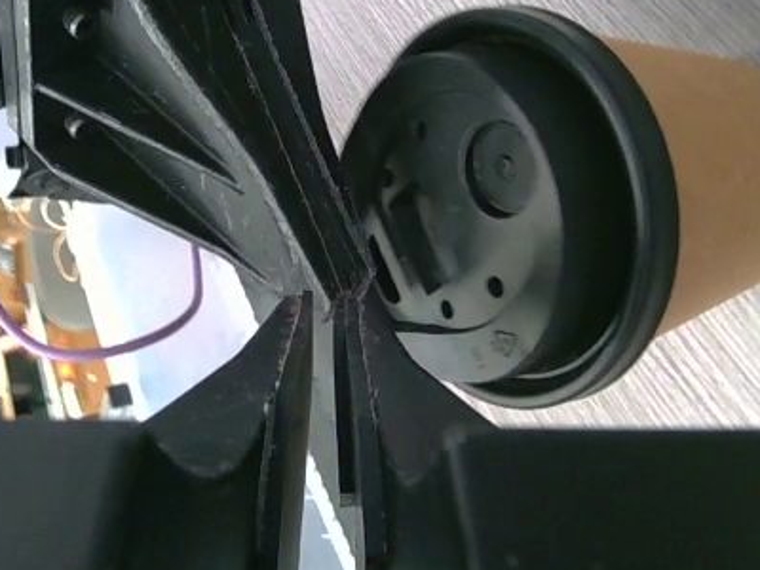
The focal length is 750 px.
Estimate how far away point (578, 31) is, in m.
0.14
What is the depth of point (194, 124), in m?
0.15
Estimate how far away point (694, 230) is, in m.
0.14
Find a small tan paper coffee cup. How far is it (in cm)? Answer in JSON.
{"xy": [751, 145], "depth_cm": 15.6}
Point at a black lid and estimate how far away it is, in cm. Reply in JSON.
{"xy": [502, 204], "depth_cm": 14.6}
